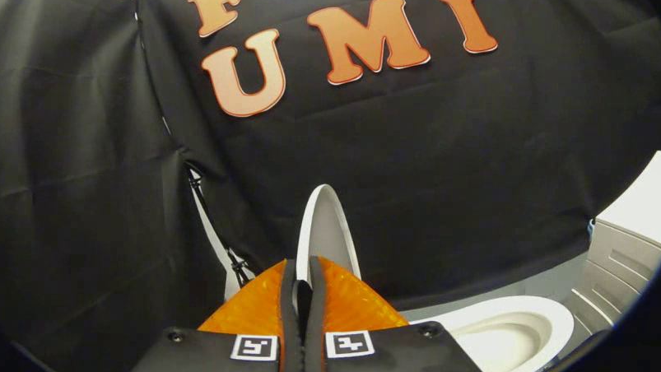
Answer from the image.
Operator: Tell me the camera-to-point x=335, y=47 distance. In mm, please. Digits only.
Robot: 822
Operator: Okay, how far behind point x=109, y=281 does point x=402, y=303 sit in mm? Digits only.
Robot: 655
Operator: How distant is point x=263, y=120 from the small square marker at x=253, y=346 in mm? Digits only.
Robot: 970
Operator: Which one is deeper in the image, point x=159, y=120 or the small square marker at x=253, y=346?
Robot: point x=159, y=120
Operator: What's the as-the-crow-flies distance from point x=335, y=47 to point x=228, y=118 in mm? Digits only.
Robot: 516
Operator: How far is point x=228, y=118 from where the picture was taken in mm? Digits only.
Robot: 971
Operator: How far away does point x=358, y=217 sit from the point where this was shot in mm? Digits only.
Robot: 1048
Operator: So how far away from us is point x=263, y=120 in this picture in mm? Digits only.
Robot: 950
